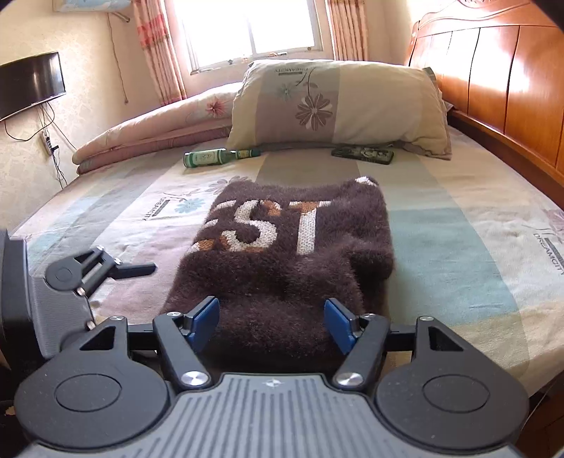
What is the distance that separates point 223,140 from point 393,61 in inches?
79.88

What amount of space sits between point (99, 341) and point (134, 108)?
3.050m

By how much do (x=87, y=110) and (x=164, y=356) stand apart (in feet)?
8.541

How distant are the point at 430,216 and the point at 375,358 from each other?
0.395 meters

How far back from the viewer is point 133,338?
79 mm

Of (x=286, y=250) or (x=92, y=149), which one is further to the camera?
(x=92, y=149)

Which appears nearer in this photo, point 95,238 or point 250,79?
point 95,238

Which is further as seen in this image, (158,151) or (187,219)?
(158,151)

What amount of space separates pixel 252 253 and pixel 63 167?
2164 mm

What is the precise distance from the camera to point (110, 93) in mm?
1952

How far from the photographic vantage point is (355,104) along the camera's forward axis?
612 mm

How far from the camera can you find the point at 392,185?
0.483 meters

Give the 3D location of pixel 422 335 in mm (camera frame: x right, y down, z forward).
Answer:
(48, 30, 71)

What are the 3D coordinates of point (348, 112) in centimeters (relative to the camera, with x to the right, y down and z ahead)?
(20.2, -34.6, 62.4)

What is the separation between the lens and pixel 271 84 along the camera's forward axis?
0.686 metres

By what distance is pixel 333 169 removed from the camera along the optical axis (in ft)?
1.911

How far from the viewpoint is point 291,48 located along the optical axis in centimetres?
206.3

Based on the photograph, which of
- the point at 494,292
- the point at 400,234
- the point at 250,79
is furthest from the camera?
the point at 250,79

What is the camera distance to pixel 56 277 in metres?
0.198

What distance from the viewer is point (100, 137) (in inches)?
43.41

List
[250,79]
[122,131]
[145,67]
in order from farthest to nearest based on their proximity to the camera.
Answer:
[145,67], [122,131], [250,79]

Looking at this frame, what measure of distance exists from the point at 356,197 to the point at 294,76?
1.845ft

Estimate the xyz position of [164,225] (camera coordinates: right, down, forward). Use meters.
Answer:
(-0.223, -0.033, 0.511)
